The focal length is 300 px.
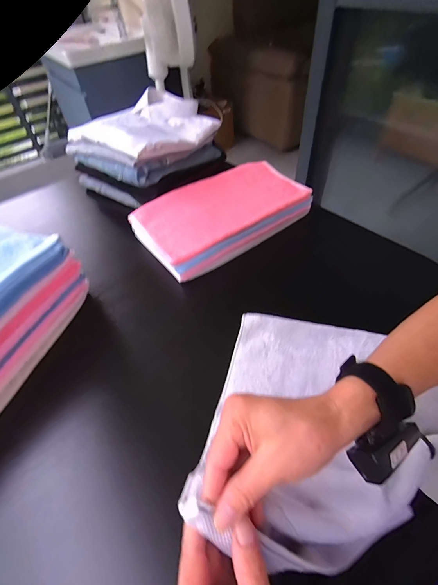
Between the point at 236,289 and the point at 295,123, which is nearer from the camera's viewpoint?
the point at 236,289

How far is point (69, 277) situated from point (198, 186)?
324 millimetres

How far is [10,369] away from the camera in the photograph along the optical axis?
0.414 meters

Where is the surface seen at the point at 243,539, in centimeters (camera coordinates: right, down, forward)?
(1.8, 18.7, 22.3)

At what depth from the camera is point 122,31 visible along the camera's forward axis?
1639 millimetres

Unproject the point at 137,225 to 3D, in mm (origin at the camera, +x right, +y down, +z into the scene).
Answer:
(-163, -134, 589)

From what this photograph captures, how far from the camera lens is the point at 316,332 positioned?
44.1cm

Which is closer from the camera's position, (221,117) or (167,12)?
(167,12)

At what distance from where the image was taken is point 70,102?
5.921 feet

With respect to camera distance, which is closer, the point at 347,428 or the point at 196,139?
the point at 347,428

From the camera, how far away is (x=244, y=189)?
0.623 m

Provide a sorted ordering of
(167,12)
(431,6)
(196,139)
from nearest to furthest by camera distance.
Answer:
(196,139)
(431,6)
(167,12)

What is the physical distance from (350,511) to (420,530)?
0.242m

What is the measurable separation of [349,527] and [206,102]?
2523 mm

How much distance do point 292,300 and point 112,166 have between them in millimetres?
507

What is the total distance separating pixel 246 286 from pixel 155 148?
14.95 inches

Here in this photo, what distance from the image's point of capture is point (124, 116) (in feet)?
2.301

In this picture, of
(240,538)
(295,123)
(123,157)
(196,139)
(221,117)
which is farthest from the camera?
(221,117)

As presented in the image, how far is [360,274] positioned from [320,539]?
46.7cm

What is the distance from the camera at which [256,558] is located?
21.6cm

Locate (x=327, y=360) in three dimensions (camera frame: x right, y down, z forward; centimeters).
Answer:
(15.3, 9.5, 41.6)

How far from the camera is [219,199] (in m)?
0.596

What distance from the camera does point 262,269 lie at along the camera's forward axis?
0.728 meters
